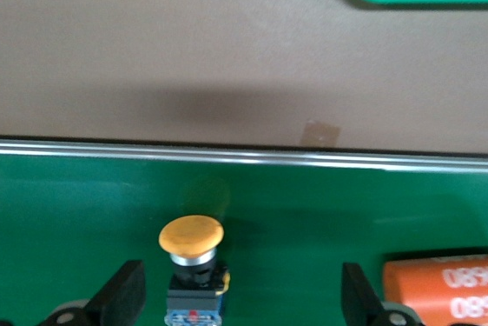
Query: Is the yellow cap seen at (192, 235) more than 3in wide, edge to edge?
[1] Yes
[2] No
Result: 2
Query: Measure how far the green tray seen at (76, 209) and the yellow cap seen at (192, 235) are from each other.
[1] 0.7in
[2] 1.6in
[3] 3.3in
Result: 3
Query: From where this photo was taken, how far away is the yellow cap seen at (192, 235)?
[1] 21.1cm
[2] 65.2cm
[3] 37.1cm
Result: 1
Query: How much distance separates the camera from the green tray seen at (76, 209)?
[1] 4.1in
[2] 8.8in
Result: 2
